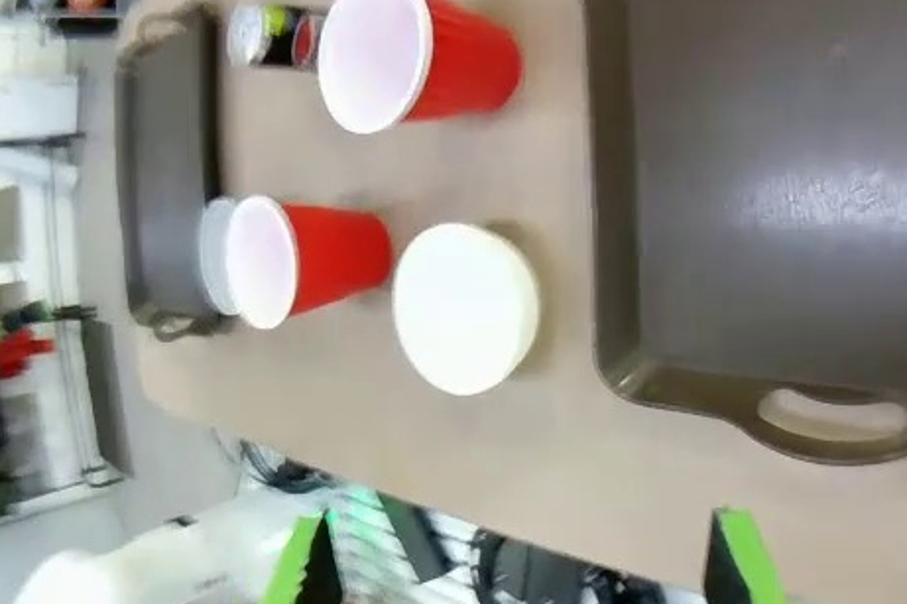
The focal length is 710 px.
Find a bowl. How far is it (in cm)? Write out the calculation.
Location: (465, 307)
Opposite edges: (466, 223), (466, 394)
Apparent size = 394 - 223 = 171 px
Real size ~ 11.3 cm
Depth = focal length * real size / apparent size = 710 * 11.3 / 171 = 46.9 cm
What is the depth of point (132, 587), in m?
0.762
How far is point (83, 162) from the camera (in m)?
3.553
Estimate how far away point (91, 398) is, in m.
3.936
